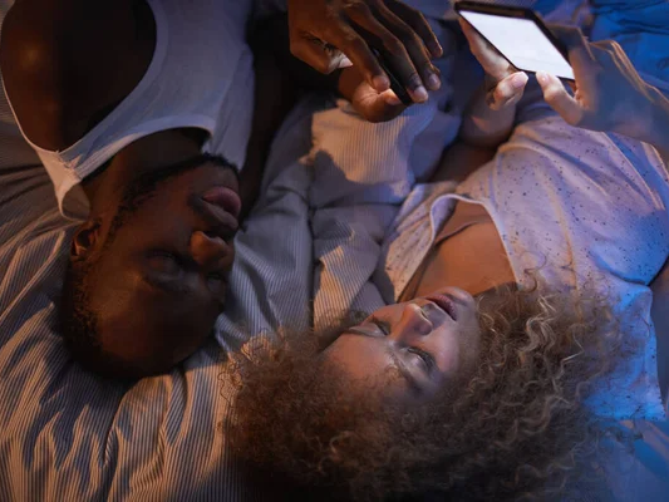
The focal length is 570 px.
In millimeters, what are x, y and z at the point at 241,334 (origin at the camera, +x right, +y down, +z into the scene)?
(-172, 155, 1061)

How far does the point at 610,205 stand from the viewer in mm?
1043

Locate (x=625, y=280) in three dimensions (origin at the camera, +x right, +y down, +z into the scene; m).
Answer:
(0.51, 0.05, 1.02)

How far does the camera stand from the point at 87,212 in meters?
1.21

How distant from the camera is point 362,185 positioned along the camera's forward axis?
120 cm

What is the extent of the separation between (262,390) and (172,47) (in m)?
0.71

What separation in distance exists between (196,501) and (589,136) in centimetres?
95

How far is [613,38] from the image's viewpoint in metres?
1.11

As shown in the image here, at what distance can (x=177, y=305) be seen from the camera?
92cm

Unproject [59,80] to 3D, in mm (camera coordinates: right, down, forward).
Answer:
(-489, -302, 1014)

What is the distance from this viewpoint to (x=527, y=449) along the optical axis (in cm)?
84

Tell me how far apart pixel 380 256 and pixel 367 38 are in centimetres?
46

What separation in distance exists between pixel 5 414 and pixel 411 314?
684 mm

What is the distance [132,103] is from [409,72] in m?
0.55

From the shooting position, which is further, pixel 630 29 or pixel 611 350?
pixel 630 29

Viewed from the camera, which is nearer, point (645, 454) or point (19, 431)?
point (19, 431)

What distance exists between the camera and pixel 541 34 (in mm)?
796

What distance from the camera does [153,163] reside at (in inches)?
43.4

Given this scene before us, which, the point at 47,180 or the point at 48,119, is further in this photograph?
the point at 47,180

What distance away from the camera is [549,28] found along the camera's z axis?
79cm

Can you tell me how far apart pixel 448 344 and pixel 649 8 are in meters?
0.77
